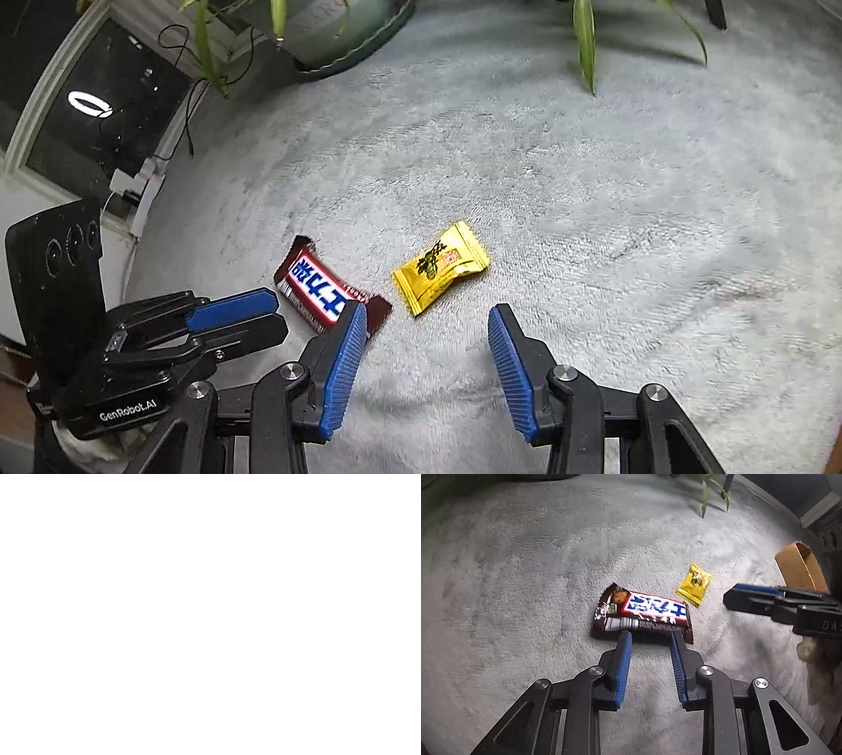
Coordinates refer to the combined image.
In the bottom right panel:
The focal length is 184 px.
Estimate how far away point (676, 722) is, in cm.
12.7
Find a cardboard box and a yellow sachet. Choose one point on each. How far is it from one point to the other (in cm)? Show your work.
Cardboard box: pixel (800, 569), depth ≈ 26.9 cm
Yellow sachet: pixel (694, 584), depth ≈ 19.3 cm
Gap across the image ≈ 24.6 cm
Depth gap = 26.9 − 19.3 = 7.6 cm
Distance = √(gap across the image² + depth gap²) = √(24.6² + 7.6²) = 25.7 cm
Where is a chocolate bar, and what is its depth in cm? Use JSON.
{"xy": [642, 615], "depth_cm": 14.0}
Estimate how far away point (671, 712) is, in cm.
13.0
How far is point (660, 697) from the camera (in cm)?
13.3
